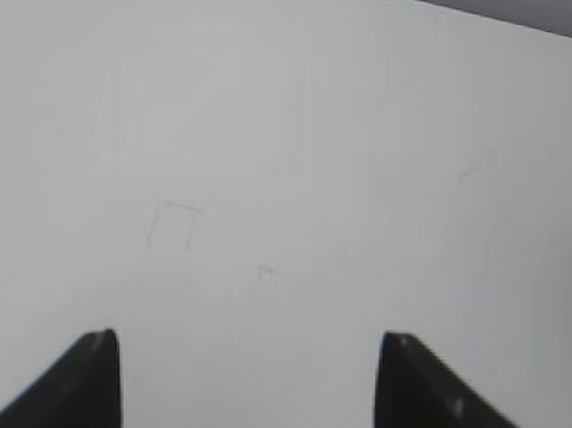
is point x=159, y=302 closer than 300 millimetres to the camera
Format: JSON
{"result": false}
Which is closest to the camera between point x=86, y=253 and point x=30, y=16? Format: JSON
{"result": "point x=86, y=253"}
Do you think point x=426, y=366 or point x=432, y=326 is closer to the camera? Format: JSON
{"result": "point x=426, y=366"}
